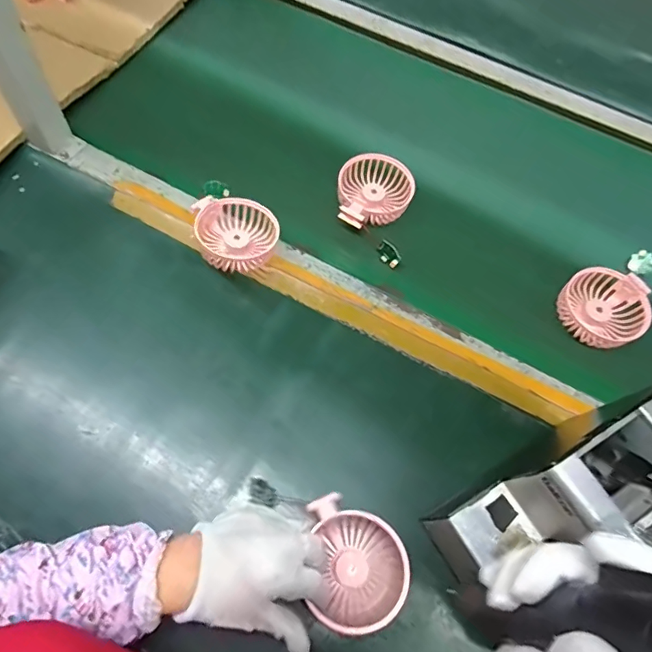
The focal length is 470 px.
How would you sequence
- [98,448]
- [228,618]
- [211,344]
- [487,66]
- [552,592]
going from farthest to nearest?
[487,66], [211,344], [98,448], [228,618], [552,592]

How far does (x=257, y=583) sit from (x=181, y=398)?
7.87 inches

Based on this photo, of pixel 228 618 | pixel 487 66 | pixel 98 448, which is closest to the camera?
pixel 228 618

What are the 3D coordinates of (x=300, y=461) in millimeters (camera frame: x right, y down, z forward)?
(-24, 129, 435)

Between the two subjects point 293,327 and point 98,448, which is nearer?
point 98,448

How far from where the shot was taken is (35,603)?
0.304 metres

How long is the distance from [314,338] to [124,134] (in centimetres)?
44.0

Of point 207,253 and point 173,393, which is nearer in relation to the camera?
point 173,393

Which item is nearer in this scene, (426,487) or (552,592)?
(552,592)

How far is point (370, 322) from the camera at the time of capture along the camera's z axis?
20.02 inches

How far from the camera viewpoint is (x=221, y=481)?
42.4 centimetres

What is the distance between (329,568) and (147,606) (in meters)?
0.149

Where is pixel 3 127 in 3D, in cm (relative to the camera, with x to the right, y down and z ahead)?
(-43.6, -26.7, 61.9)

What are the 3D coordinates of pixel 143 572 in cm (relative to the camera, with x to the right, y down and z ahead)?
(-13.0, 17.6, 31.8)

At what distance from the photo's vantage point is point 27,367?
17.85 inches

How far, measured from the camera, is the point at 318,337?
1.619ft

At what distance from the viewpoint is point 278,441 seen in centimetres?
44.3

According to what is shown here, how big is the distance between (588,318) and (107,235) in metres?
0.546

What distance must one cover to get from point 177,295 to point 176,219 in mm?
100

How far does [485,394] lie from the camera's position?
0.480 meters

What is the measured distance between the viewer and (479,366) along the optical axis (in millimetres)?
493

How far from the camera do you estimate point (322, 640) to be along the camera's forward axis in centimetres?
37.7

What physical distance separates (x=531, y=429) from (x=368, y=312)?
0.199m
